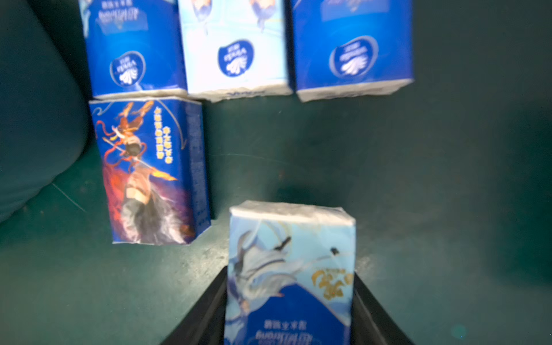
Question: Which edge of the image, right or left, should be trimmed inward to remove the blue-white tissue pack at x=292, y=242 while keeping the blue pack at x=131, y=30?
[A] right
[B] left
Answer: [A]

Question: A crop window is centered on the blue-white tissue pack at x=292, y=242. To re-center it on the blue pack at x=131, y=30, which way should it slide, right or left?
[A] right
[B] left
Answer: [B]

Question: If you cut the photo in half but wanted to keep the box at x=148, y=131, which half would you keep, right or left?
[A] left
[B] right
Answer: [A]

